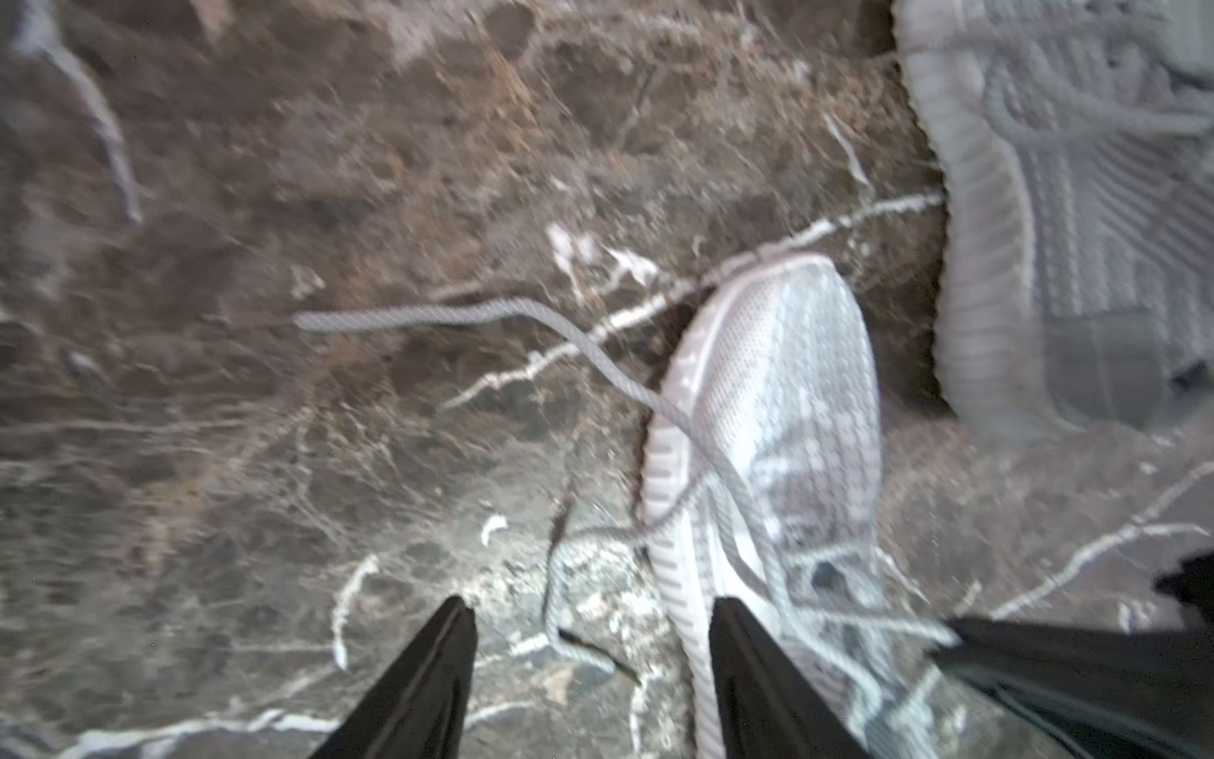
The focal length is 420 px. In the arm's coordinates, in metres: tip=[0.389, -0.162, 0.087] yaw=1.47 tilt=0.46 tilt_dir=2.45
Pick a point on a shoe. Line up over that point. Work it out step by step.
Shoe: at (1064, 93)
Where the gripper would land: (543, 500)
Gap right in the picture ≈ 0.169 m
Gap up in the picture ≈ 0.135 m
Picture right, in the arm's axes = (cos(yaw), sin(yaw)) = (cos(1.47), sin(1.47)) = (0.101, 0.995)
Picture up, in the arm's axes = (-sin(yaw), cos(yaw)) = (-0.995, 0.101)
Move = gap right · picture right + gap up · picture up = 0.169 · (0.101, 0.995) + 0.135 · (-0.995, 0.101) = (-0.117, 0.182) m
New position = tip + move = (0.389, -0.162) + (-0.117, 0.182) = (0.272, 0.020) m
Distance to move = √((-0.117)² + 0.182²) = 0.216 m
Lined up already (within 0.02 m)? 0.216 ≥ 0.02, so no
